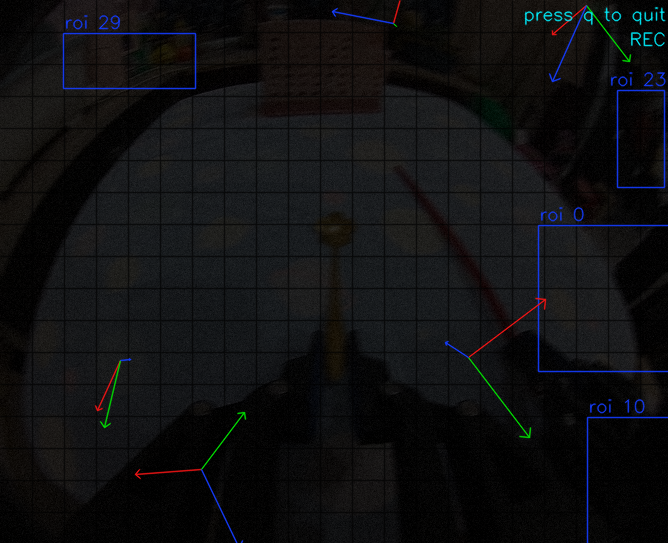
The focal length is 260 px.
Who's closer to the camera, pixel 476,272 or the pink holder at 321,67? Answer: pixel 476,272
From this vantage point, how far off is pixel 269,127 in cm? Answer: 29 cm
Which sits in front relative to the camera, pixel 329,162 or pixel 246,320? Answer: pixel 246,320
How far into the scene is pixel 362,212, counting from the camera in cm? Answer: 20 cm
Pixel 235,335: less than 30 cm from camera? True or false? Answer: true
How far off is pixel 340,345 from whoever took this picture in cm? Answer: 13 cm
